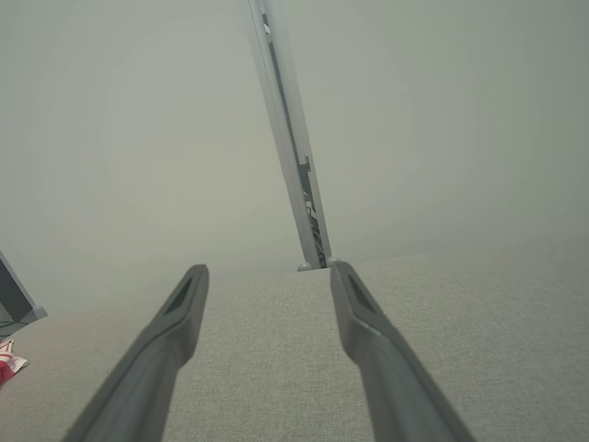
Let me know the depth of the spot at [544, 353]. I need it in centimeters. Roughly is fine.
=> ~25 cm
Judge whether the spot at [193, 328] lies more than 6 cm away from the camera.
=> yes
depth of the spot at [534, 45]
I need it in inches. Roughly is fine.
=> ~22 in
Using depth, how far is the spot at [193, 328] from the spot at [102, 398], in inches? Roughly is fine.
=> ~1 in
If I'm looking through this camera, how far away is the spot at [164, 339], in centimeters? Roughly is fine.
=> ~7 cm
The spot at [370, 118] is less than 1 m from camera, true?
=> yes
